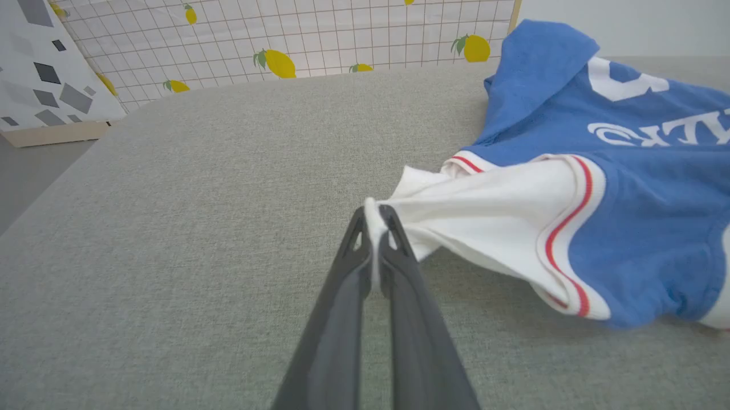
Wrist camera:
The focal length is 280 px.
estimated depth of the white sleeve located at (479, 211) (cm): 12.3
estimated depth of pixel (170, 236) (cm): 19.2
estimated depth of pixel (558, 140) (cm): 18.3
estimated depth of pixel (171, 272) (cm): 17.3
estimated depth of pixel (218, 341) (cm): 14.4
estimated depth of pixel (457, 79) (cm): 32.8
